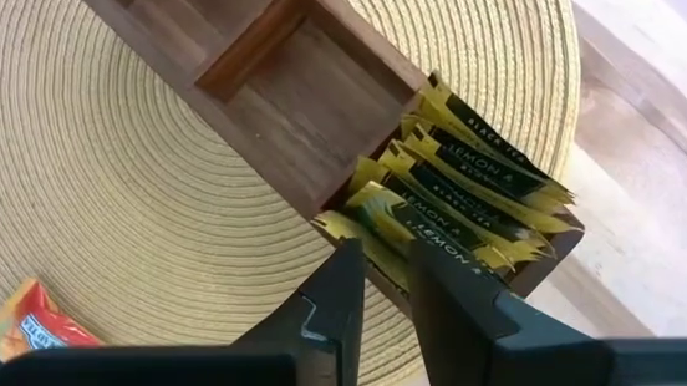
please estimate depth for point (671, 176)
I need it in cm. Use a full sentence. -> Relative to the camera, point (671, 176) sits at a depth of 20.9 cm.
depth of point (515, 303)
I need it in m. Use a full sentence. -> Point (515, 303) appears at a camera distance of 0.070 m.
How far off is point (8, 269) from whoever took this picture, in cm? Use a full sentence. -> From where the picture was taken, point (8, 269) is about 23.1 cm away.
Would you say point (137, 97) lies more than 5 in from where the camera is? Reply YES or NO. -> YES
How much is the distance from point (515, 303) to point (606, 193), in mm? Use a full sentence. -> The real-world distance between point (515, 303) and point (606, 193) is approximately 180 mm.
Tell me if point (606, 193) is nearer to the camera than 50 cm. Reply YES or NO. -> YES
